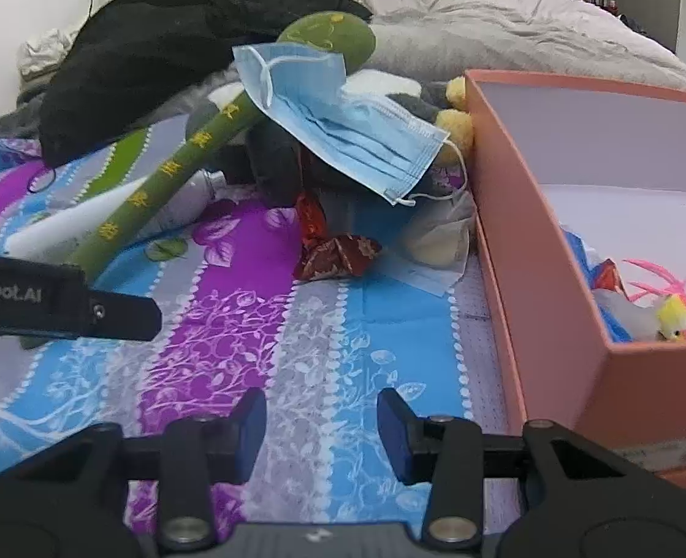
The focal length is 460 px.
pixel of the blue face mask ... (344, 119)
camera-to-surface at (455, 404) distance (millimetres) ... 244
long green plush stick position in the image ... (167, 180)
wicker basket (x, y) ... no wicker basket in this image
the surface at (561, 264) depth (millimetres) ... 161
the pink box at (547, 254)–the surface at (493, 139) distance (millimetres) ... 126
